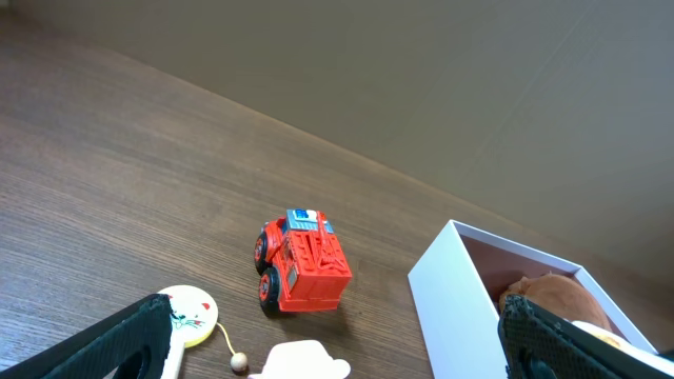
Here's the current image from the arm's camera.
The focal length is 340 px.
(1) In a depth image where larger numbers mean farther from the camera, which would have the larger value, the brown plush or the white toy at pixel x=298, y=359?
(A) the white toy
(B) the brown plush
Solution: B
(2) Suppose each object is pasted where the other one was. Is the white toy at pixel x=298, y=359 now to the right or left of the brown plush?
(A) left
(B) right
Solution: B
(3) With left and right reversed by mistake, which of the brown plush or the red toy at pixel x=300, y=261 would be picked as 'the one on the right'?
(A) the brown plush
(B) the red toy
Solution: B
